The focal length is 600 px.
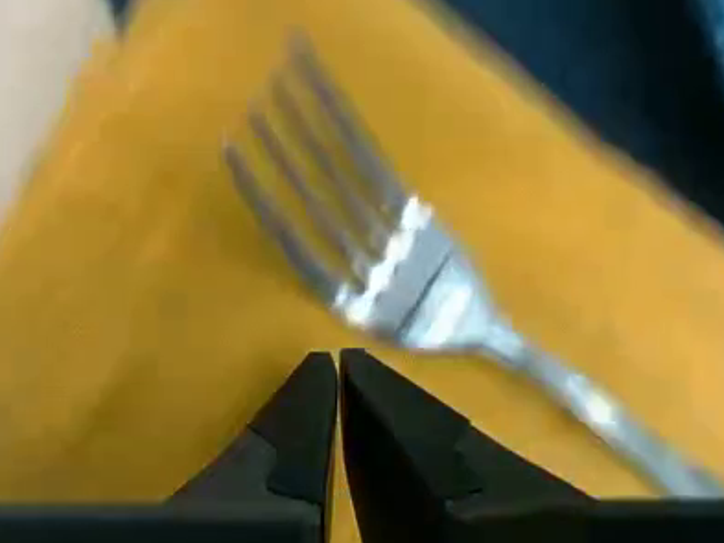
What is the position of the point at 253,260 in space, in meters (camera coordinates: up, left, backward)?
(0.002, 0.021, -0.114)

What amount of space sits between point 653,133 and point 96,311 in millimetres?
141

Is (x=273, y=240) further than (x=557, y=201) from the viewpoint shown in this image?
No

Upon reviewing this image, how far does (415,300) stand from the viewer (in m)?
0.124

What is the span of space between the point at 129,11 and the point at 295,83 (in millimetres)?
35

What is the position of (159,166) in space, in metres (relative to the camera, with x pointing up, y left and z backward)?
(0.020, 0.038, -0.108)

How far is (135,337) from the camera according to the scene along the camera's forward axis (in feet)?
0.345

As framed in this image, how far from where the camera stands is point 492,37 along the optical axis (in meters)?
0.150

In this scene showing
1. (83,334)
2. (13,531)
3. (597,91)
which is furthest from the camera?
(597,91)

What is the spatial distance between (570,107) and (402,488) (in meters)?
0.119

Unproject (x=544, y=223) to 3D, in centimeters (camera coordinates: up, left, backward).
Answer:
(1.0, -3.9, -13.7)

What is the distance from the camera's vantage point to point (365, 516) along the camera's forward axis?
0.279ft

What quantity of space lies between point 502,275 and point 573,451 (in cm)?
4.4

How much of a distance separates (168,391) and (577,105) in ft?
0.393

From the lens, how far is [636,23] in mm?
160

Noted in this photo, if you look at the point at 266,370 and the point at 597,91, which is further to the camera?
the point at 597,91

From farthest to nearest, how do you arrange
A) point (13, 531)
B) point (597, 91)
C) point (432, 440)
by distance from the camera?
point (597, 91) → point (432, 440) → point (13, 531)

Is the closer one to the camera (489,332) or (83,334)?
(83,334)

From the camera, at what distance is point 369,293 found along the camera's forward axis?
0.120 metres

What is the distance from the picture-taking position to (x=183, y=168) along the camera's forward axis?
11.0 cm

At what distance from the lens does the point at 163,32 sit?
11.0cm

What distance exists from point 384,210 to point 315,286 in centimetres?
2.1

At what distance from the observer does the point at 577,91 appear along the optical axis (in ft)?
0.514
